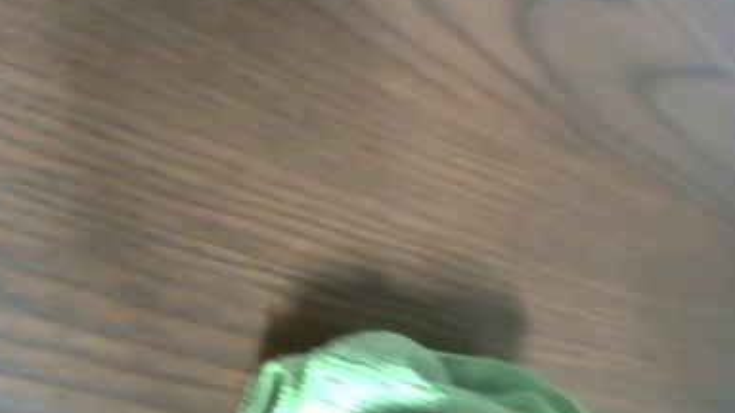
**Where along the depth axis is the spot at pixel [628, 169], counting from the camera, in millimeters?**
About 370 millimeters

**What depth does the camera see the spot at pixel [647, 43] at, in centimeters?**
About 37 centimeters

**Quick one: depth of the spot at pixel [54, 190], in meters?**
About 0.19 meters

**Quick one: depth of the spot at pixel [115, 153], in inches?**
About 8 inches

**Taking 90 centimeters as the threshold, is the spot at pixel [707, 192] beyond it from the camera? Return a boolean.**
False

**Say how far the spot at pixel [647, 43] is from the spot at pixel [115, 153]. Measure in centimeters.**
About 31 centimeters

